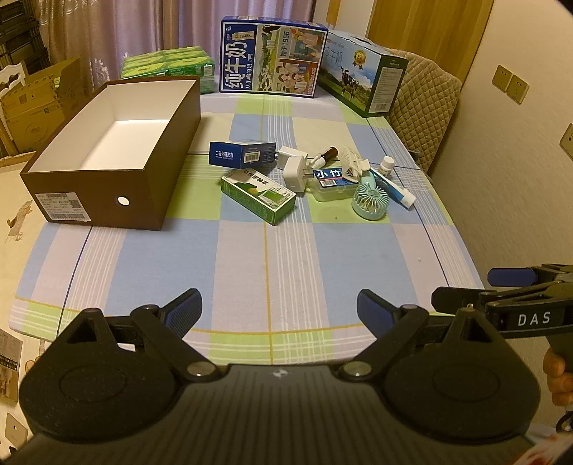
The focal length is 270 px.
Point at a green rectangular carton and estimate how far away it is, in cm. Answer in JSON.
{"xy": [258, 195], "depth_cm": 40.8}
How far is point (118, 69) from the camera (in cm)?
131.6
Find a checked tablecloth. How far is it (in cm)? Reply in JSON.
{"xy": [286, 257], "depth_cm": 37.6}
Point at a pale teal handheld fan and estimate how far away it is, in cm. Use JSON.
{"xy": [370, 200], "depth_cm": 42.9}
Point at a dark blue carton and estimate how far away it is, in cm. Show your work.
Position in the image: (241, 153)
Opposite edges: (242, 142), (242, 169)
Size in pixels = 169 − 142 = 27 px
Actual size ≈ 4.0 cm
Depth = focal length × actual size ÷ size in pixels = 270 × 4.0 ÷ 27 = 40.0 cm
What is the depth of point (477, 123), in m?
0.797
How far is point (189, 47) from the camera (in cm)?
70.9
